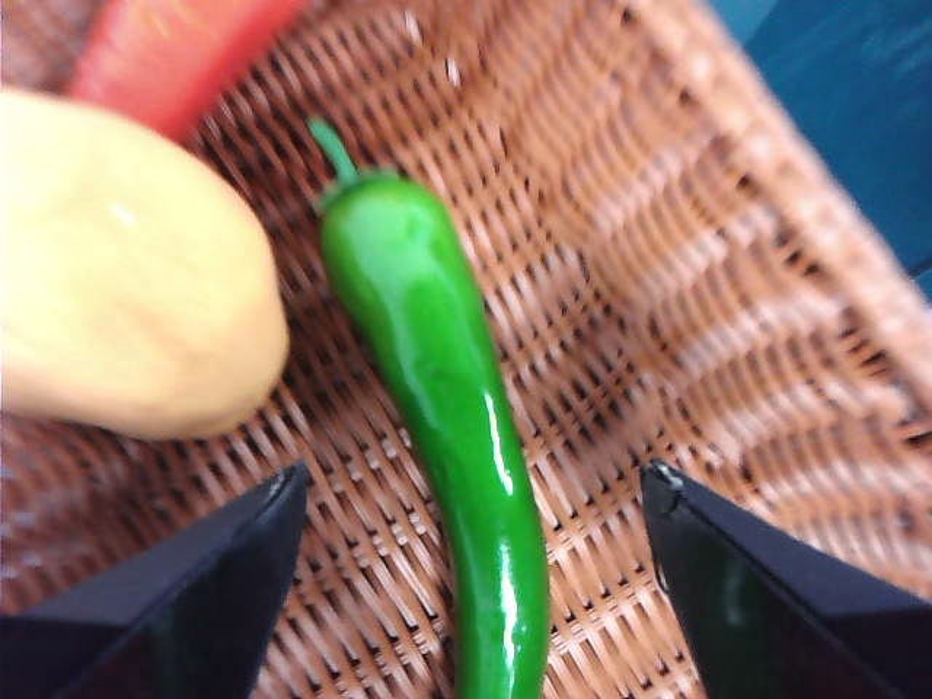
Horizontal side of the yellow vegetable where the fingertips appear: right
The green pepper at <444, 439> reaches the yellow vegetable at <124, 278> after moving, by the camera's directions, 59 millimeters to the left, 34 millimeters up and 26 millimeters back.
